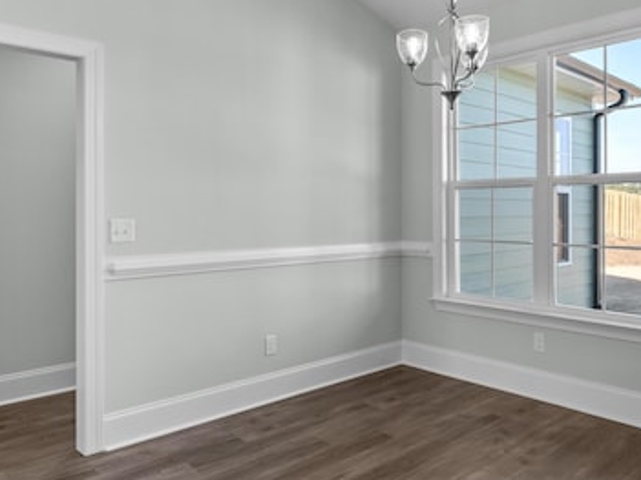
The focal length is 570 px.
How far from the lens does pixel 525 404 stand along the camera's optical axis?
3.71 meters

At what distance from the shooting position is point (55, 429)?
3588 mm

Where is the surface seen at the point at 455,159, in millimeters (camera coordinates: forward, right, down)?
(4340, 1069, -635)

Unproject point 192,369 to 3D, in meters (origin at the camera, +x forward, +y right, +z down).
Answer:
(3.58, -0.76, 0.78)

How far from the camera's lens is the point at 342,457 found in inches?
121

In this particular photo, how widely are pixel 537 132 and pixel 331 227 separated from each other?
1.63 meters

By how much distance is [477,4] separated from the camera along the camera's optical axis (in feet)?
12.8

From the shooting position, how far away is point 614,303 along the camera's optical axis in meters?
3.44

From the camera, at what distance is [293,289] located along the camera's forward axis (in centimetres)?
405

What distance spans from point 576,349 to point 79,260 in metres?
3.03

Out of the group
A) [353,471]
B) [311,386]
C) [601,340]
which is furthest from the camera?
[311,386]

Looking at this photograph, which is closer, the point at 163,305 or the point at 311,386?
the point at 163,305

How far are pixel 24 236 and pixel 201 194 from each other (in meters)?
1.45

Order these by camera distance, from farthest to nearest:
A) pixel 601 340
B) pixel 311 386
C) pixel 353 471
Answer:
pixel 311 386 > pixel 601 340 > pixel 353 471

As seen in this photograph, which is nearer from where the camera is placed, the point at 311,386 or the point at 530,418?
the point at 530,418

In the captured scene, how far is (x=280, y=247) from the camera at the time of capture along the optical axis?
13.0 ft

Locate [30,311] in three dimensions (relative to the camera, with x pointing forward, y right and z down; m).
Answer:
(4.19, -2.00, 0.48)

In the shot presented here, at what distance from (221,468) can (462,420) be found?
4.78 ft

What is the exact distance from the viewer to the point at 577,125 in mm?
3570

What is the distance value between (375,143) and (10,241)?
2680mm

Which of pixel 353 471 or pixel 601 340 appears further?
pixel 601 340

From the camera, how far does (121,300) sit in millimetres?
3289

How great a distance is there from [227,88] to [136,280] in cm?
130
